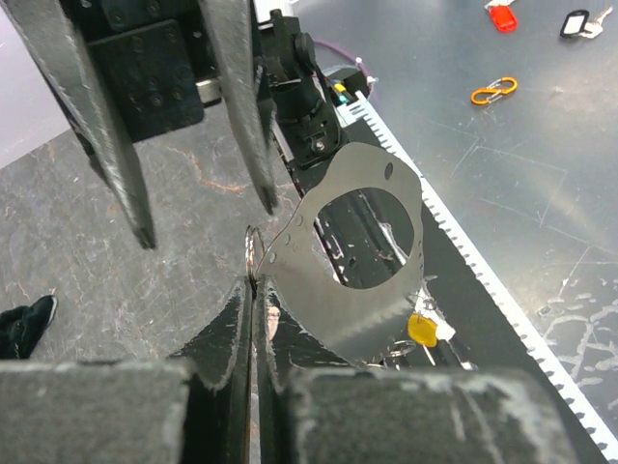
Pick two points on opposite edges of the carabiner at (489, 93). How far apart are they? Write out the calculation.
True span ~ 5.4 cm
Endpoints: (473, 101), (516, 80)
Span in pixels = sqrt((516 - 473)**2 + (101 - 80)**2) = 48 px
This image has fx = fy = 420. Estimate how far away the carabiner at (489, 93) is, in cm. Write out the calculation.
Depth = focal length * true span / span in pixels = 420 * 5.4 / 48 = 47.2 cm
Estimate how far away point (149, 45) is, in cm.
17.9
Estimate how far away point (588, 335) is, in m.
0.335
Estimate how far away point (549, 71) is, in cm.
46.8
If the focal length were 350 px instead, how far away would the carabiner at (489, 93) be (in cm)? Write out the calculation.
Depth = focal length * true span / span in pixels = 350 * 5.4 / 48 = 39.4 cm
